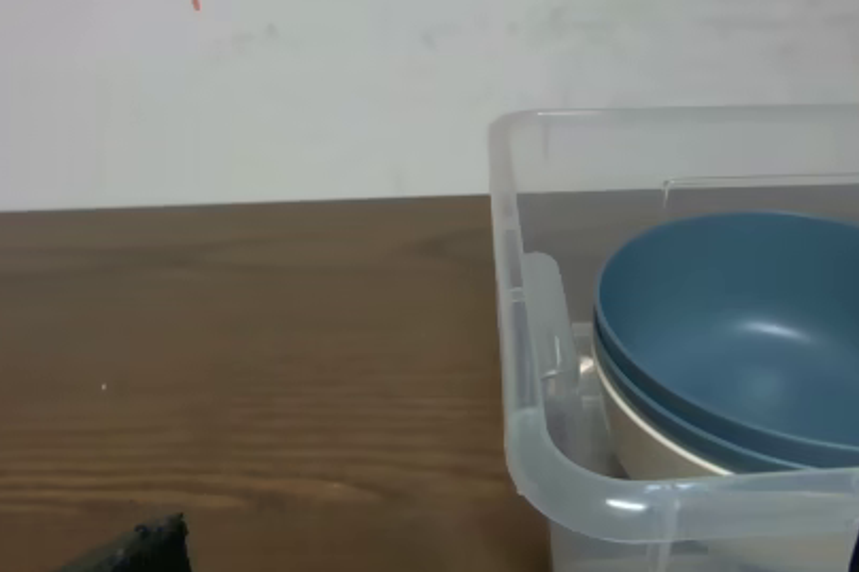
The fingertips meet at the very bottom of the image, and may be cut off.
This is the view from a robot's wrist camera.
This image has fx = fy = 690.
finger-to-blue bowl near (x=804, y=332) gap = 28.5 cm.
